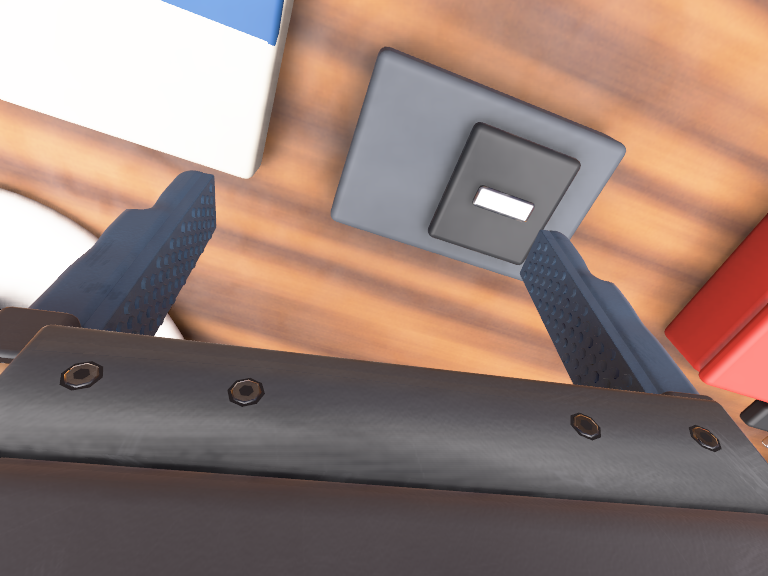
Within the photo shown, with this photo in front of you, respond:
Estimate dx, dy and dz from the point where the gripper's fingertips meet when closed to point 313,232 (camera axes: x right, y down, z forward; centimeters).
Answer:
(-3.9, -1.0, 9.3)

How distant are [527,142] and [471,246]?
0.173ft

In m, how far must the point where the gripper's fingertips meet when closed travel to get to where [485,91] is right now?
0.08

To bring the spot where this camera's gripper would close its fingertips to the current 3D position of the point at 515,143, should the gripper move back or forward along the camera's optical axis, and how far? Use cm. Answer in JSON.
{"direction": "forward", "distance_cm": 3.3}

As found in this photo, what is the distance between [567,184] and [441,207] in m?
0.06

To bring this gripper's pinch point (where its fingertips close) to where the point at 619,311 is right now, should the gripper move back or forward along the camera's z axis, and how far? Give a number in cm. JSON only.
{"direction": "back", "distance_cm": 3.3}

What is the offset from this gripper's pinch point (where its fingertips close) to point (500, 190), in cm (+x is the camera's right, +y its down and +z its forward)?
(5.4, -2.3, 4.4)

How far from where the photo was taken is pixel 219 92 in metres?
0.18

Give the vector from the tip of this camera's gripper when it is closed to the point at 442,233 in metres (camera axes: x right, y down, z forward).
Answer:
(0.029, -0.005, 0.055)

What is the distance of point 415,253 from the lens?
252 mm

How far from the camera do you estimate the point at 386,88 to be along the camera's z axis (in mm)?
180

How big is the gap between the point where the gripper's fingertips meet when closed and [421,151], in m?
0.06

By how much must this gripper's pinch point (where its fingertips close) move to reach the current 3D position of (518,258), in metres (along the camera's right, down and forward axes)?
(0.068, 0.006, 0.062)

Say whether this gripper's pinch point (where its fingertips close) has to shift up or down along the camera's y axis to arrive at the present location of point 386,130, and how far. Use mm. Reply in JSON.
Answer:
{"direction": "up", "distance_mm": 48}

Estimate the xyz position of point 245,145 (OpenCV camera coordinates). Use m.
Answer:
(-0.063, -0.065, 0.197)

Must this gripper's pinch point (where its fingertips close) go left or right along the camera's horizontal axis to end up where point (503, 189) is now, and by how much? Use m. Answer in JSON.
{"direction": "right", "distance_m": 0.055}

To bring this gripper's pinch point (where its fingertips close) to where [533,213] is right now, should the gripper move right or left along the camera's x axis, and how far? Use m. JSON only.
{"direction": "right", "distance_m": 0.071}

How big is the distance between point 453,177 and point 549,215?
0.162ft

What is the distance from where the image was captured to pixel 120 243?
9.9cm

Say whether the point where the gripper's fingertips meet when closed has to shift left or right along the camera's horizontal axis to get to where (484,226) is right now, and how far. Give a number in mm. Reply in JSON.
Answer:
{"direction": "right", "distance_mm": 49}
